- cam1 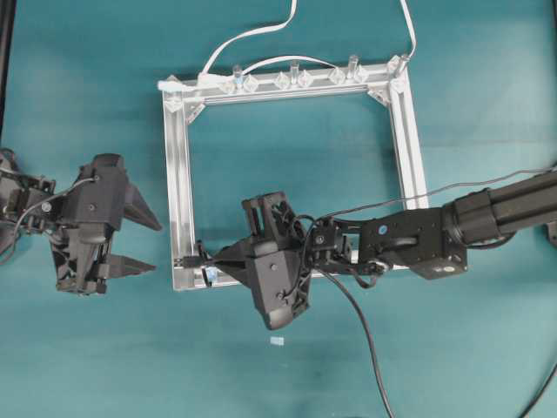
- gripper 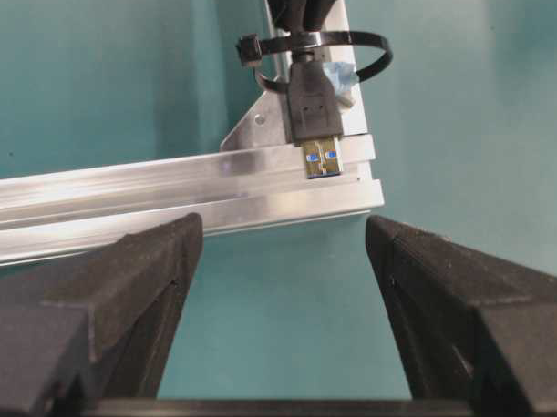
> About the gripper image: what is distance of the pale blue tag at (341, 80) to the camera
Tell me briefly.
Estimated at 0.224 m.
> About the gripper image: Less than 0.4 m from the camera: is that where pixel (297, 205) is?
yes
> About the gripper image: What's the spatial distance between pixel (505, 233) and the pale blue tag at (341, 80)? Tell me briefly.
Just about 0.108 m.
